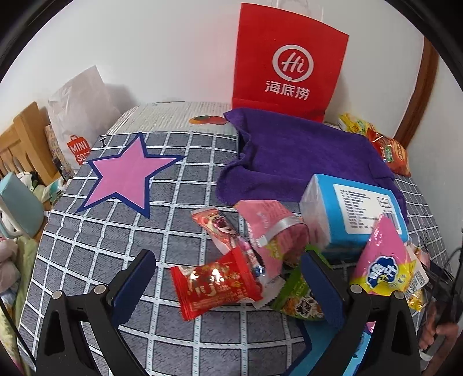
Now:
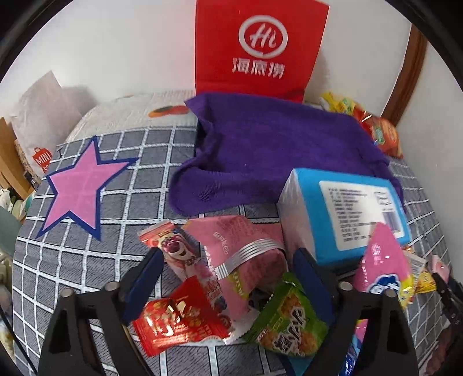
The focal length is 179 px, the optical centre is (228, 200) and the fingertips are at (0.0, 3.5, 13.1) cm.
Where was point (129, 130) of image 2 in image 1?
[174, 132]
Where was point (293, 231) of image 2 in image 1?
[313, 218]
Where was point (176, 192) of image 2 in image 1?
[224, 185]
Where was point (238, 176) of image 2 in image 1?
[272, 176]
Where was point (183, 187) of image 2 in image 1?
[229, 181]
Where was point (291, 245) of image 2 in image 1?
[311, 229]
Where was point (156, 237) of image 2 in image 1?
[206, 216]
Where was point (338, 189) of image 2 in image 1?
[347, 191]
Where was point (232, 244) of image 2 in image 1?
[271, 221]
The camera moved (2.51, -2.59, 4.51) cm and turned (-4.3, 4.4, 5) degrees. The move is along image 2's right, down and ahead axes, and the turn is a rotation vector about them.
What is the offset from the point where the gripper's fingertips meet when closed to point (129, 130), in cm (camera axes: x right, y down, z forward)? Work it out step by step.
In image 1: (174, 132)
Lens distortion: too large to triangulate
Depth by eye ≈ 24.1 cm
Right of the camera ≈ -16.1 cm
Down from the camera ≈ -11.4 cm
From the fingertips = (right, down, depth) − fingertips = (-16.1, -11.4, 24.1) − (0.0, 3.5, 13.1) = (-16.1, -14.9, 11.0) cm
Between the fingers? no
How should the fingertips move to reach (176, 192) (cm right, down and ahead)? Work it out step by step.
In image 1: (224, 185)
Lens distortion: small
Corrected for the turn = (224, 185) rotated by (4.3, -4.4, -5) degrees = (208, 172)
Disparity in x = 208 − 176 = 32 px
Pixels from centre = 208 − 228 = -20 px
Depth = (focal length × move right − pixels from centre × move ahead) / disparity = (179 × 2.51 − (-20) × 4.51) / 32 = (449.29 − (-90.2)) / 32 = 539.49 / 32 = 16.9 cm
Right of the camera = (x − centre x) × depth / focal length = (176 − 228) × 16.9 / 179 = -4.9 cm
Down from the camera = (y − centre y) × depth / focal length = (192 − 200) × 16.9 / 179 = -0.8 cm
From the fingertips = (right, down, depth) − fingertips = (-4.9, -0.8, 16.9) − (0.0, 3.5, 13.1) = (-4.9, -4.3, 3.8) cm
Between the fingers? no
